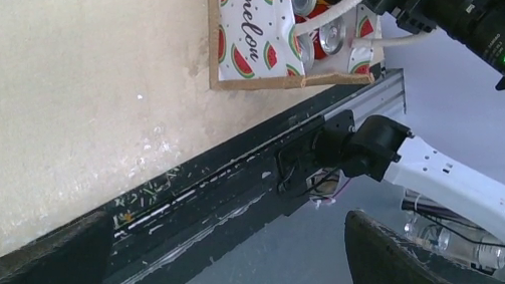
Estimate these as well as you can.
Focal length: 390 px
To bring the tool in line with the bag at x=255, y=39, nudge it right.
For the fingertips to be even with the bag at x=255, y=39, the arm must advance 30 cm.
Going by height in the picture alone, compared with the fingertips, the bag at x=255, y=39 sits higher.
